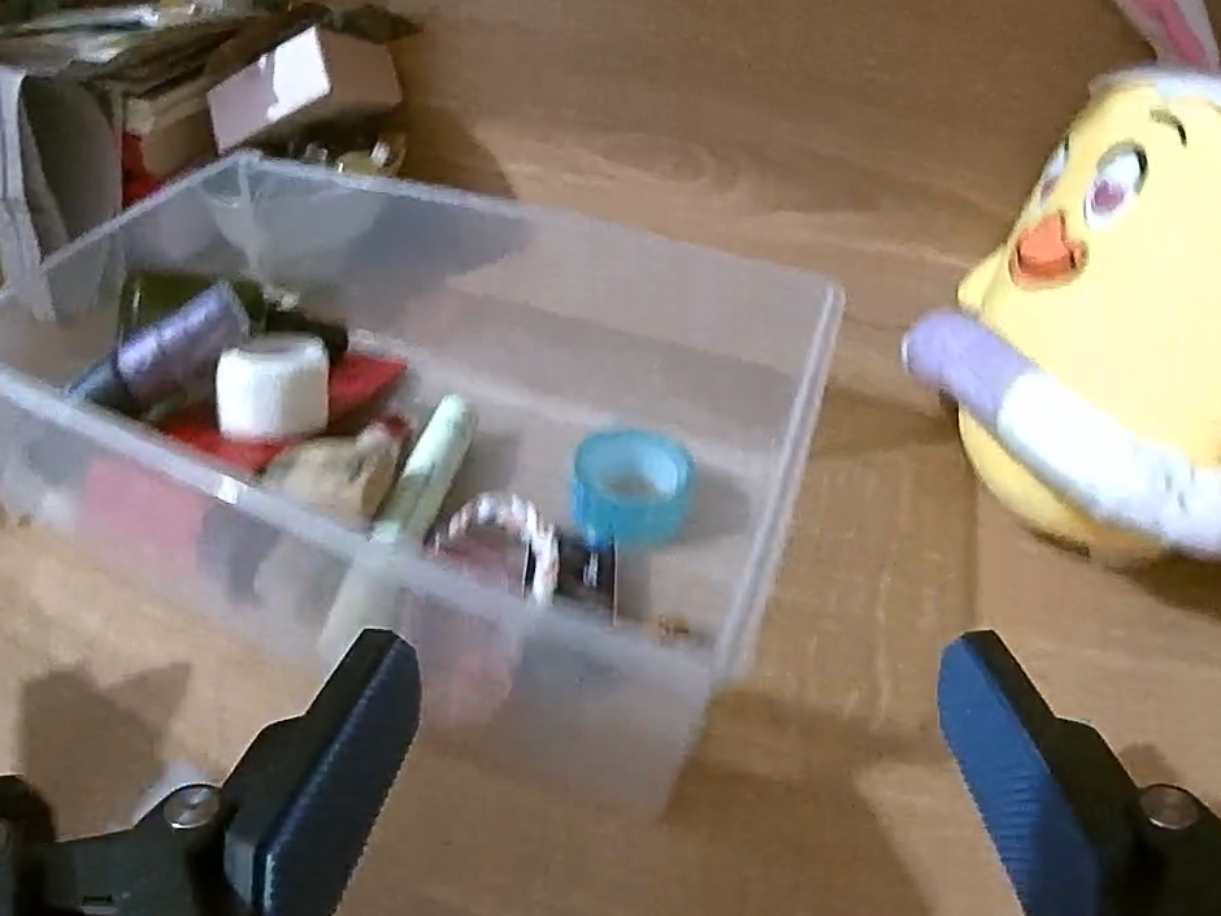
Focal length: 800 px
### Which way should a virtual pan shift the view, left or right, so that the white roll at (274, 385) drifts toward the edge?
Right.

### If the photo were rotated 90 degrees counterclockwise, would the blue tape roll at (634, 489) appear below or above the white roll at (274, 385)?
Above.

